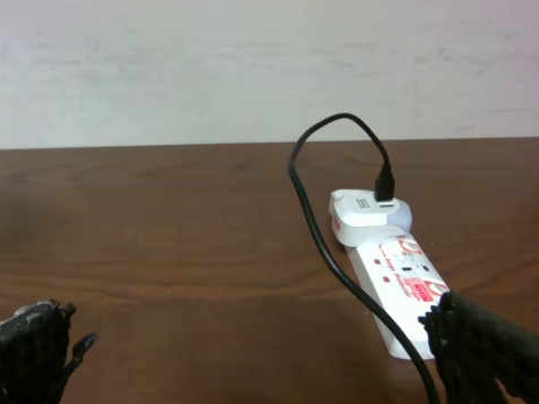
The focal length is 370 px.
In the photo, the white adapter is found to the right of the gripper.
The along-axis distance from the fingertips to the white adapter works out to 17.7cm.
